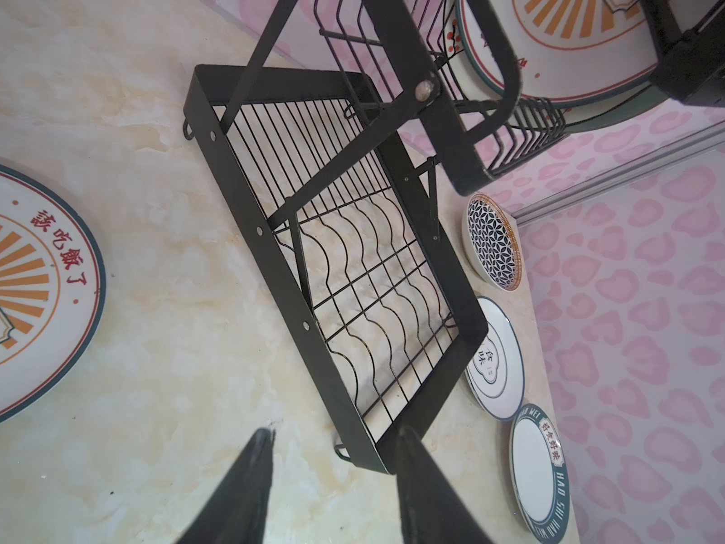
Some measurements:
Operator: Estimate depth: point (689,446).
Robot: Close to 0.611 m.
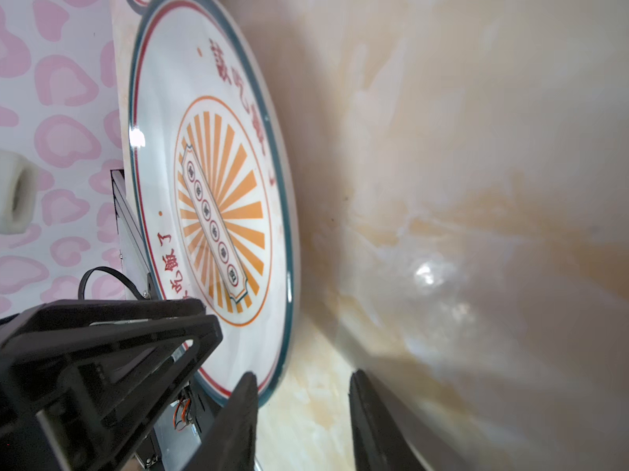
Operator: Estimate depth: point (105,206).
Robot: Close to 0.430 m.
